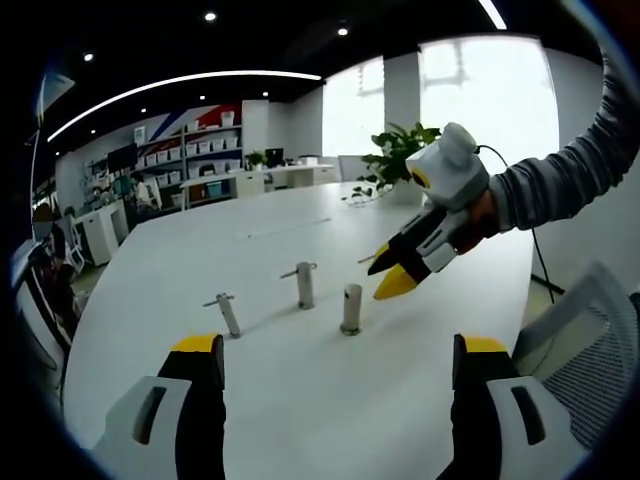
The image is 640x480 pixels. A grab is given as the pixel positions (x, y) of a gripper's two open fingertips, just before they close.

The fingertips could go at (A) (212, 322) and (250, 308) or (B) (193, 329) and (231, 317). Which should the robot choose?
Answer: A

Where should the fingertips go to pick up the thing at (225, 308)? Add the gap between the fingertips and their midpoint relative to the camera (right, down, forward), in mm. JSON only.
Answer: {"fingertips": [[224, 325], [234, 306]], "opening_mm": 33, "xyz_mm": [-123, 85, 220]}

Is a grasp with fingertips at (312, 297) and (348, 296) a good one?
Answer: No

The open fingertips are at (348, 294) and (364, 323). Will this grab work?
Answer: Yes

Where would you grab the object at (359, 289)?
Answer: [[337, 302], [367, 315]]

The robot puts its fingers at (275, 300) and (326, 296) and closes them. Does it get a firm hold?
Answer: No

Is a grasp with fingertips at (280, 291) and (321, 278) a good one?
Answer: Yes

